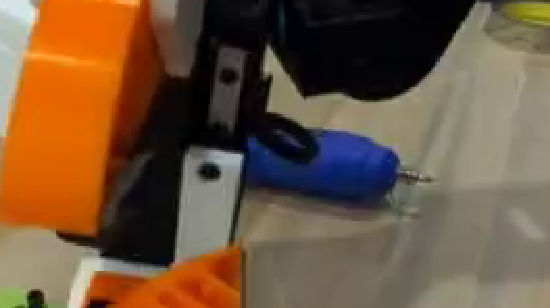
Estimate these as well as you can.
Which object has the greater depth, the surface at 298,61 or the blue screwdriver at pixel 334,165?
The blue screwdriver at pixel 334,165.

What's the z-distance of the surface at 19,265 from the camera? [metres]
Roughly 0.451 metres.

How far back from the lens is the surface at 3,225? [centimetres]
Roughly 48.6 centimetres.

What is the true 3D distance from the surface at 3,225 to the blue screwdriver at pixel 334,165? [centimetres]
Roughly 22.2 centimetres.

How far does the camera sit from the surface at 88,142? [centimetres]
Roughly 15.2 centimetres.

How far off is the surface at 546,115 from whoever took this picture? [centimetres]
Roughly 67.6 centimetres.

